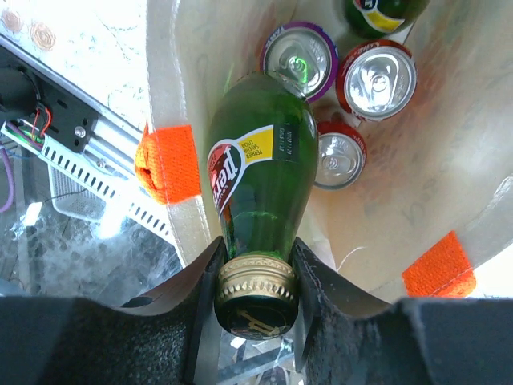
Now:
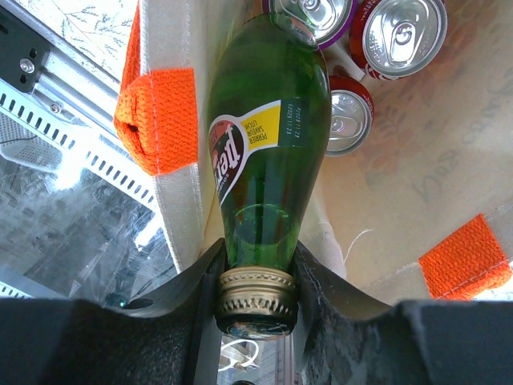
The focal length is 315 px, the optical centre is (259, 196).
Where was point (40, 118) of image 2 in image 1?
[88, 173]
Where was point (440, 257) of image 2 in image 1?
[419, 269]
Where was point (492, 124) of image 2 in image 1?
[458, 153]
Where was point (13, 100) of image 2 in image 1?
[68, 160]
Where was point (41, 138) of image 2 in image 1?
[88, 190]
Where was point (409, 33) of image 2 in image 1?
[384, 82]
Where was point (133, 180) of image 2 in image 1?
[164, 223]
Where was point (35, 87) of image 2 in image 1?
[85, 148]
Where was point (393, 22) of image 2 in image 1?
[368, 74]
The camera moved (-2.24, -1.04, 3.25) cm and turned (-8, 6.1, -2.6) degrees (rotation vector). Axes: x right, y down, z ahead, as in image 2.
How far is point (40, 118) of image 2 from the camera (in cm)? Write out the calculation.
In image 1: (88, 173)
Lens distortion: small
Corrected for the turn = (88, 173) rotated by (8, -6.1, 2.6) degrees = (39, 115)
Disparity in y = 115 − 118 = -3 px, too small to triangulate
Depth ≈ 38.6 cm
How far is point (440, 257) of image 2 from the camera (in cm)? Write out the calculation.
In image 1: (419, 269)
Lens distortion: small
Corrected for the turn = (419, 269) rotated by (8, -6.1, 2.6) degrees = (374, 227)
Disparity in x = 374 − 440 = -66 px
Pixels from centre = 374 − 259 = 115 px
Depth = (focal length × move right − pixels from centre × move ahead) / disparity = (315 × (-2.24) − 115 × 3.25) / (-66) = (-705.6 − 373.75) / (-66) = -1079.35 / (-66) = 16.4 cm
